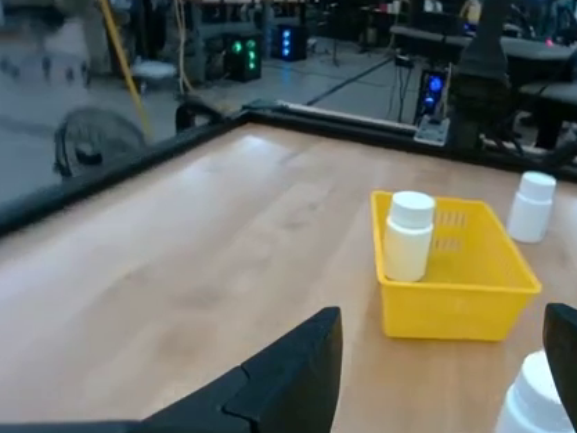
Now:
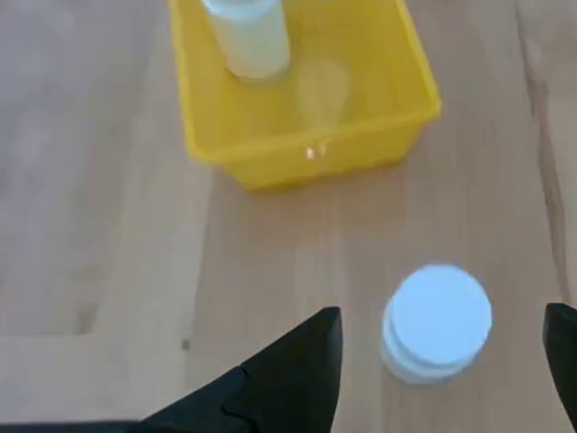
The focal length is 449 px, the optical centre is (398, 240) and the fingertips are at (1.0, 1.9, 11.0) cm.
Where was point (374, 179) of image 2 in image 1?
[481, 350]
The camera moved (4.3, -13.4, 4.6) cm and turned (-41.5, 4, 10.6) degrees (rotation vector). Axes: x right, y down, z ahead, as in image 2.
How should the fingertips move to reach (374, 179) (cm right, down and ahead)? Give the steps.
Same point in image 1: (481, 350)
Lens distortion: small
Without the rotation = (481, 350) rotated by (41.5, -4, -10.6) degrees = (442, -11)
Shift in y = -11 - 179 = -190 px
Pixels from centre = -11 - 240 = -251 px
Depth = (focal length · move down - pixels from centre · move ahead) / shift = (449 · (-13.4) - (-251) · 4.6) / (-190) = (-6016.6 - (-1154.6)) / (-190) = -4862 / (-190) = 25.6 cm
Right of the camera = (x - centre x) · depth / focal length = (374 - 398) · 25.6 / 449 = -1.4 cm
Down from the camera = (y - centre y) · depth / focal length = (179 - 240) · 25.6 / 449 = -3.5 cm
Offset = (right, down, depth) - fingertips = (-1.4, -3.5, 25.6) - (1.0, 1.9, 11.0) = (-2.4, -5.4, 14.6) cm
Would closing now pinch that exact spot? no
